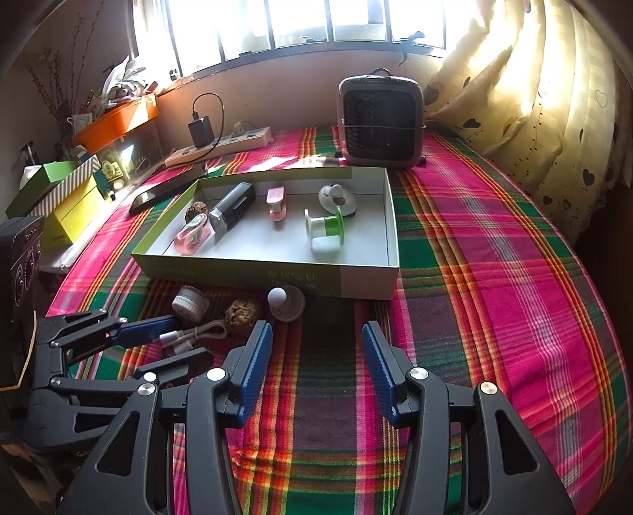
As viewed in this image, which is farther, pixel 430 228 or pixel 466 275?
pixel 430 228

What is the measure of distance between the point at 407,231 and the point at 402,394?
0.176 m

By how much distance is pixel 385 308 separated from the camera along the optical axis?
16.5cm

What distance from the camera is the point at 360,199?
0.256 m

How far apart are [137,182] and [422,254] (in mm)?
644

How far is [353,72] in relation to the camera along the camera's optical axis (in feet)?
1.377

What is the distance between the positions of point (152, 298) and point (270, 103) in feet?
1.722

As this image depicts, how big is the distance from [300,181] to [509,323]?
0.250 metres

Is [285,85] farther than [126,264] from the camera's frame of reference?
Yes

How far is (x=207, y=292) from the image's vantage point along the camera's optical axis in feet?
0.632

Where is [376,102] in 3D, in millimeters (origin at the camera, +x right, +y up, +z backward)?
(76, 202, -245)

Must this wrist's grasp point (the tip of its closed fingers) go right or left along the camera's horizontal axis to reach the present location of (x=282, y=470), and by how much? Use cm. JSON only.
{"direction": "left", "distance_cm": 1.9}

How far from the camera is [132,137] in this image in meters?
0.432

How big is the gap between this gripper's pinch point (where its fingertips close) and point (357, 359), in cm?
3.6

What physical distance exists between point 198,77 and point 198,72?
0.016 metres

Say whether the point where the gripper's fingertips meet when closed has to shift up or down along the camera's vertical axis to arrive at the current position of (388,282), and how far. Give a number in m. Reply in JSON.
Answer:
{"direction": "up", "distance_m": 0.026}

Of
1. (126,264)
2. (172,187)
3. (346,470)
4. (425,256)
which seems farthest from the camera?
(172,187)

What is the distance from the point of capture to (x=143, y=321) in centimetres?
14.2

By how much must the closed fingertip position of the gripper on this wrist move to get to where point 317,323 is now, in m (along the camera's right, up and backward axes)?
(0.001, -0.003, -0.035)

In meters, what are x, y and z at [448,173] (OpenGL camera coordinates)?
(0.194, 0.134, -0.298)

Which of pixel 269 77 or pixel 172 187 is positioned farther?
pixel 269 77

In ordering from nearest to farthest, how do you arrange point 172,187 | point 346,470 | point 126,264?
point 346,470 → point 126,264 → point 172,187

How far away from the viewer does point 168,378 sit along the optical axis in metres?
0.106

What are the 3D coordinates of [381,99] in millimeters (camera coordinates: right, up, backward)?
(82, 203, -240)

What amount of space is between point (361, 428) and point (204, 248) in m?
0.212

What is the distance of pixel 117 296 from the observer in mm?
202

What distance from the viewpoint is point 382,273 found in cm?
14.8
